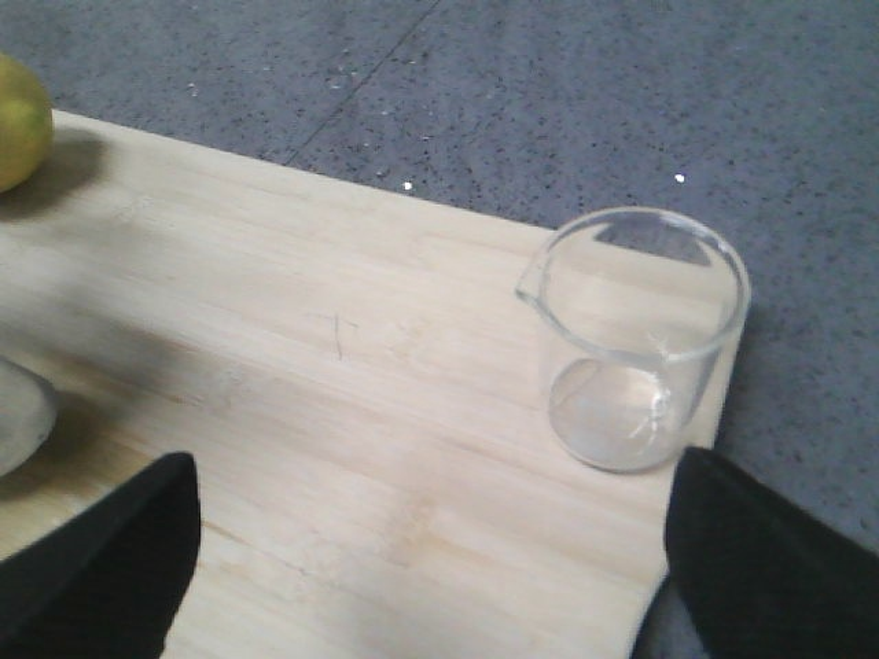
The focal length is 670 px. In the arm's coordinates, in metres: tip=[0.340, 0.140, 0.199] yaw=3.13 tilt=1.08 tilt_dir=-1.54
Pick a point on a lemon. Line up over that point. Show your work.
Lemon: at (25, 106)
Where the gripper would land: (475, 622)
Gap right in the picture: about -0.169 m
Gap up in the picture: about 0.197 m
Picture right, in the arm's axes = (cos(yaw), sin(yaw)) = (cos(3.13), sin(3.13)) = (-1.000, 0.012)
Picture up, in the arm's axes = (-sin(yaw), cos(yaw)) = (-0.012, -1.000)
Move = gap right * picture right + gap up * picture up = -0.169 * (-1.000, 0.012) + 0.197 * (-0.012, -1.000) = (0.167, -0.199) m
Target = tip + move = (0.340, 0.140) + (0.167, -0.199) = (0.507, -0.059) m
Distance to move = sqrt(0.167^2 + (-0.199)^2) = 0.260 m
Already lined up (within 0.02 m)? 0.260 >= 0.02, so no
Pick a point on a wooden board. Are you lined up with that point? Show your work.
Wooden board: at (322, 335)
Where the gripper would land: (475, 622)
Gap right in the picture: about -0.048 m
Gap up in the picture: about 0.096 m
Picture right, in the arm's axes = (cos(yaw), sin(yaw)) = (cos(3.13), sin(3.13)) = (-1.000, 0.012)
Picture up, in the arm's axes = (-sin(yaw), cos(yaw)) = (-0.012, -1.000)
Move = gap right * picture right + gap up * picture up = -0.048 * (-1.000, 0.012) + 0.096 * (-0.012, -1.000) = (0.047, -0.097) m
Target = tip + move = (0.340, 0.140) + (0.047, -0.097) = (0.387, 0.043) m
Distance to move = sqrt(0.047^2 + (-0.097)^2) = 0.108 m
Lined up (within 0.02 m)? 0.108 >= 0.02, so no
